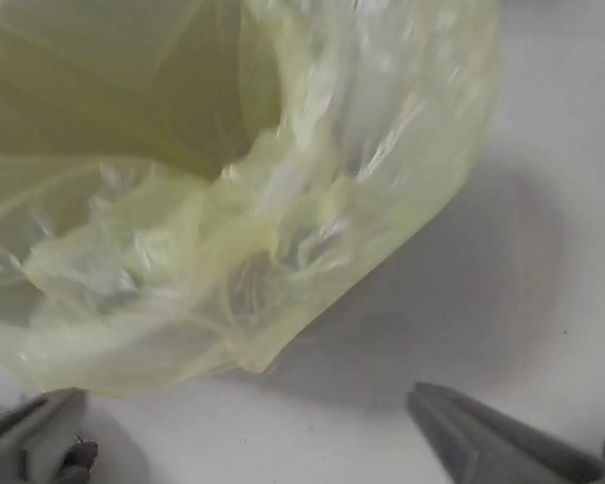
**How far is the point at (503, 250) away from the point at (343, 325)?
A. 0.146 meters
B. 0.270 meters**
A

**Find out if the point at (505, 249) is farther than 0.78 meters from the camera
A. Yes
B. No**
B

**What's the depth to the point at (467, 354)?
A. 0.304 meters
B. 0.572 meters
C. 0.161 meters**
A

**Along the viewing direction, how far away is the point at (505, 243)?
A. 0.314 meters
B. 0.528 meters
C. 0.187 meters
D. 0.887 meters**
A

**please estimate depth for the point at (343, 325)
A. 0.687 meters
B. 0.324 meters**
B

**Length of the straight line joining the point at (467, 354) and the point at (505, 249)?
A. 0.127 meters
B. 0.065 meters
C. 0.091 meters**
C

